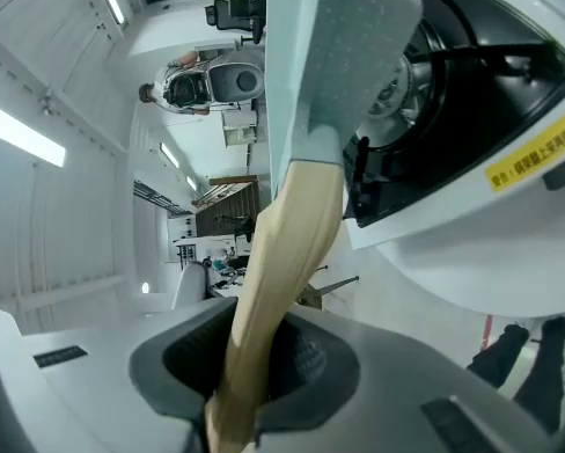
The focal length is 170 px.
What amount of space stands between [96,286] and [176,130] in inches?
140.47

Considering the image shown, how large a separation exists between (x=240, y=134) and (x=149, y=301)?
11.938 feet

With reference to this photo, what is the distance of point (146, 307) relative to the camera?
2.03 metres

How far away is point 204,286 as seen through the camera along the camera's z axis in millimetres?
158

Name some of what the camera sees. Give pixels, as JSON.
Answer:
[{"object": "stove", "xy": [493, 73]}, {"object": "handle", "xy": [279, 258]}, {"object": "pan", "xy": [331, 27]}]

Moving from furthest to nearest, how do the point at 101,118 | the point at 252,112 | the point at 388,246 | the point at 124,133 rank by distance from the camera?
the point at 252,112, the point at 124,133, the point at 101,118, the point at 388,246

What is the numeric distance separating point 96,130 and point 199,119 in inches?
89.03

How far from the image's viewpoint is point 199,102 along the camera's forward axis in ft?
3.73

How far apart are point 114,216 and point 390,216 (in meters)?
3.06

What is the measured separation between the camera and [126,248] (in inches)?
75.45

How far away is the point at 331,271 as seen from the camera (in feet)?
5.71

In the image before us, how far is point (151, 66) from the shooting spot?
158.9 centimetres

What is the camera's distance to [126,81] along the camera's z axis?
1622 mm

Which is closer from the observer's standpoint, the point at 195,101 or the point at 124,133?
the point at 195,101

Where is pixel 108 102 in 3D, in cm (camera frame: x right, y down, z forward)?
(-256.7, -190.3, 148.8)

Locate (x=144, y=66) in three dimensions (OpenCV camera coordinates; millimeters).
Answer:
(-1990, -2453, 1532)

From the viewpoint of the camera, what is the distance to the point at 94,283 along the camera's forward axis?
4.156 feet
